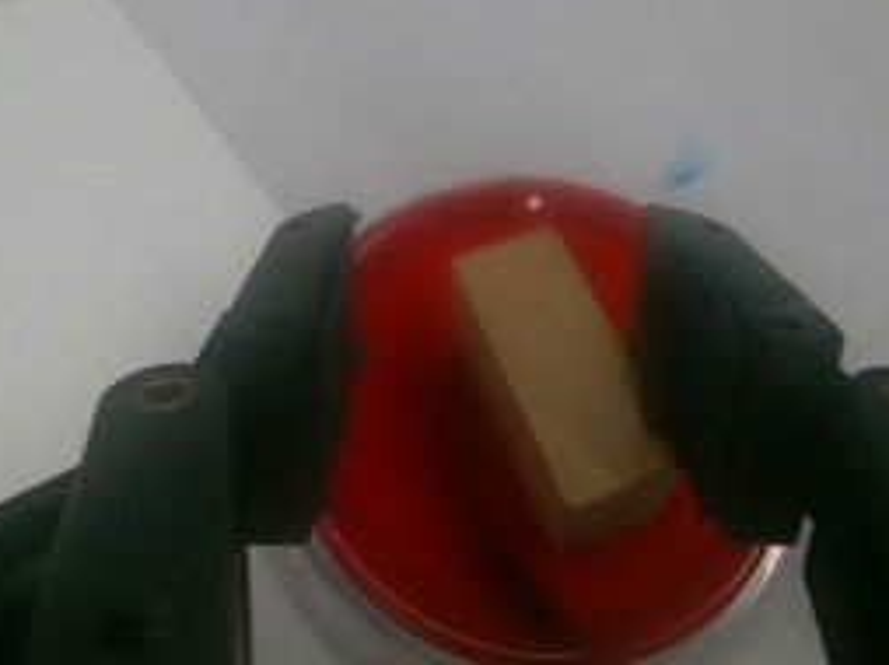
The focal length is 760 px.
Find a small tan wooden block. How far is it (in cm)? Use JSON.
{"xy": [547, 358], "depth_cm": 9.2}
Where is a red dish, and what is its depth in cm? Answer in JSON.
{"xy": [428, 533], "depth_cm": 10.6}
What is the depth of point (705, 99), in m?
0.16
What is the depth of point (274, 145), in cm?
15.4
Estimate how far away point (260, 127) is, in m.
0.15
